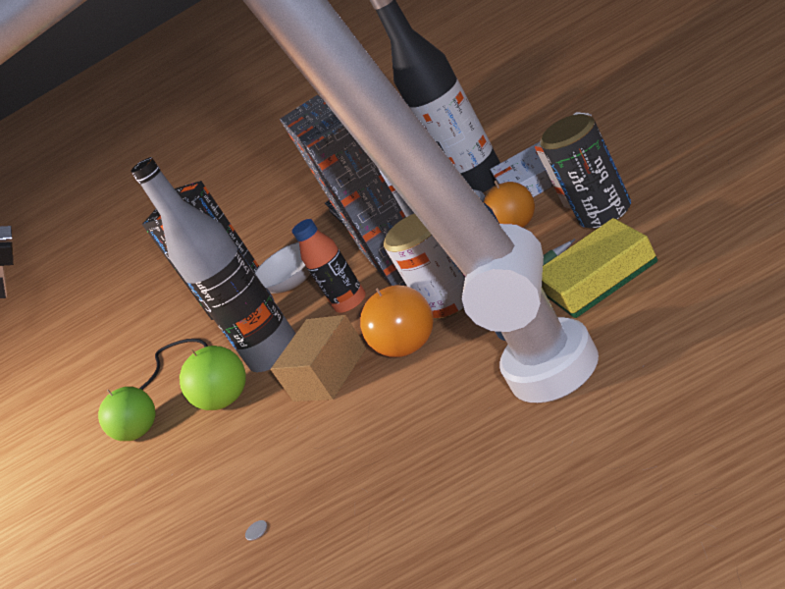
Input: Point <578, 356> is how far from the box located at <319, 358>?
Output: 0.33 m.
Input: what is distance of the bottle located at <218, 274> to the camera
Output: 1.31 m.
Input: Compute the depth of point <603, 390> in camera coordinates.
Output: 1.03 m.
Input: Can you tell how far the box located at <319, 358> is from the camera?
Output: 1.24 m.
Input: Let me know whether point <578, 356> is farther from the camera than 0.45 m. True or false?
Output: True.
